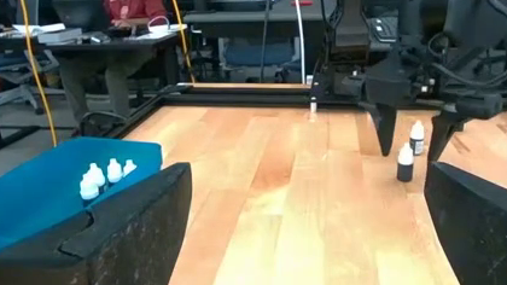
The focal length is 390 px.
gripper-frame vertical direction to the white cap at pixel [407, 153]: down
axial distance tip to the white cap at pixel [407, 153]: 34.9 cm
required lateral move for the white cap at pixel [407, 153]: right
